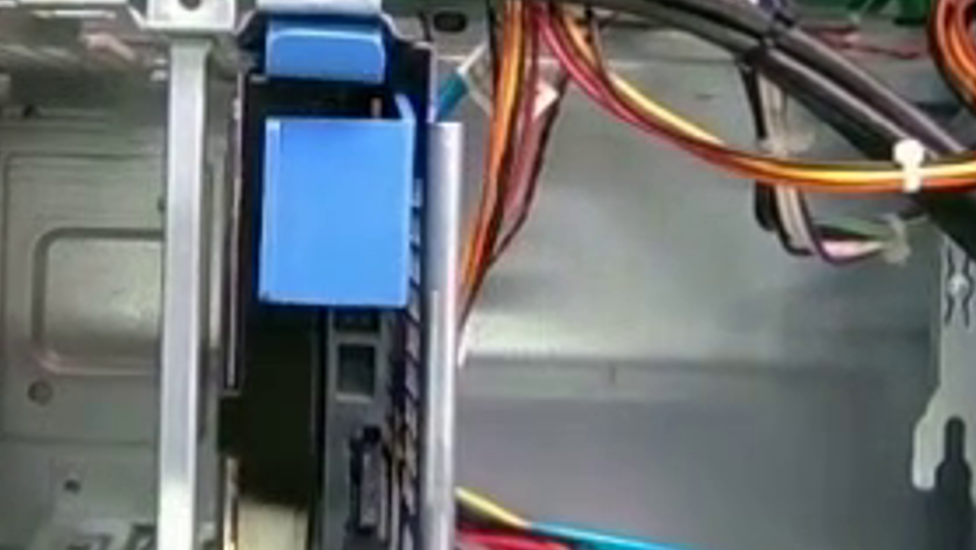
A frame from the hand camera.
The blue plastic latch at <334, 173> is roughly 0.02 m across.
The distance between the lens and the blue plastic latch at <334, 173> is 0.19 m.
